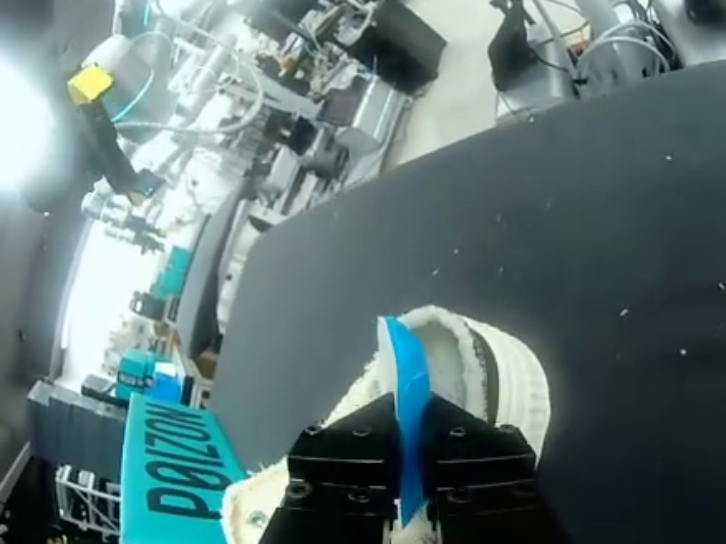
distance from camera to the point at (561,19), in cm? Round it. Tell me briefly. In this image, the depth of the point at (561,19) is roughly 111 centimeters.
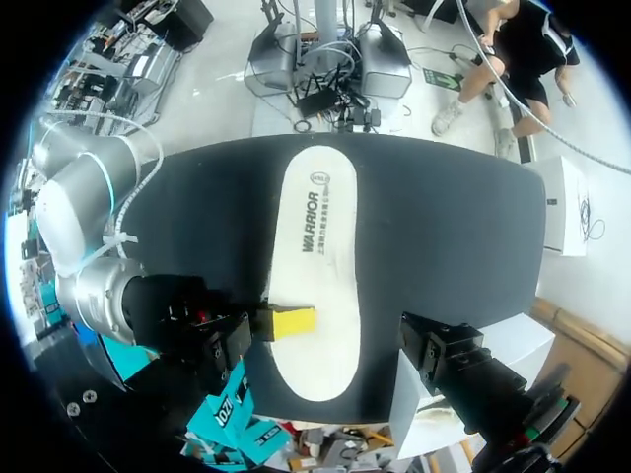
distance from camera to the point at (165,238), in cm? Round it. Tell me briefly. In this image, the depth of the point at (165,238) is roughly 36 centimeters.
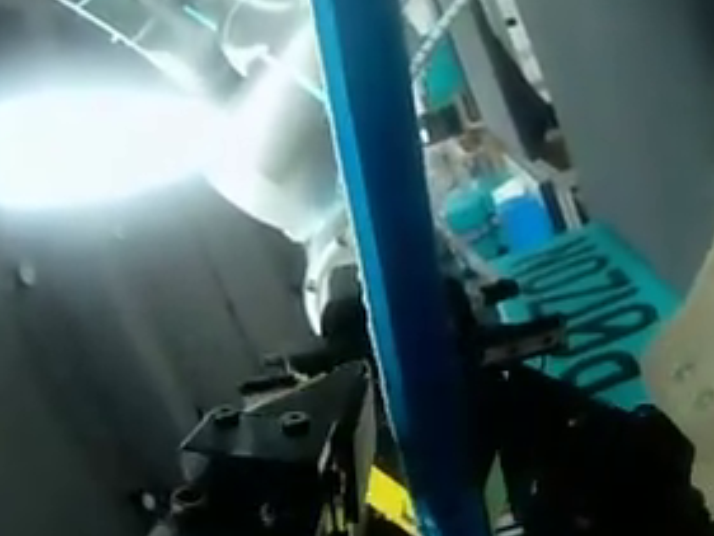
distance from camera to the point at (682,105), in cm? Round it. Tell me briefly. In this image, the depth of the point at (682,105) is roughly 27 centimeters.
